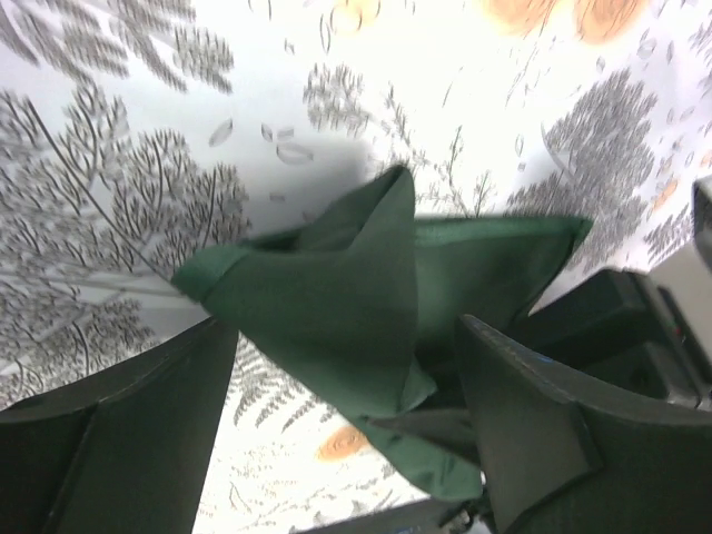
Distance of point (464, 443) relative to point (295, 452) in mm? About 90 mm apart.
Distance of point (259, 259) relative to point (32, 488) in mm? About 71 mm apart.
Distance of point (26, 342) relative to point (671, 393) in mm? About 198 mm apart.
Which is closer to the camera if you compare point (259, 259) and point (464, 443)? It looks like point (259, 259) is nearer.
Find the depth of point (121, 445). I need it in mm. I'd say 75 mm.
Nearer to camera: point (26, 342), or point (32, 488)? Point (32, 488), it seems.
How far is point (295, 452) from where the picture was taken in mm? The depth is 236 mm.
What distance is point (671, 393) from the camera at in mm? Around 140 mm.
